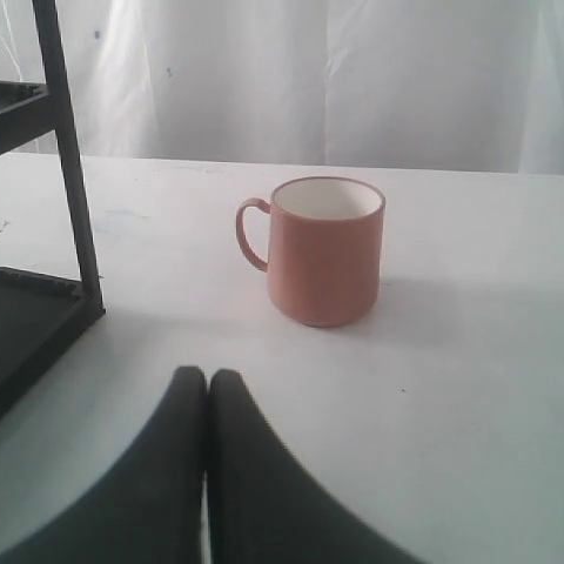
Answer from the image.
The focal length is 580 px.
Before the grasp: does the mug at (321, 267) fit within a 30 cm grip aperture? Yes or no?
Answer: Yes
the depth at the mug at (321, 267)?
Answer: 0.406 m
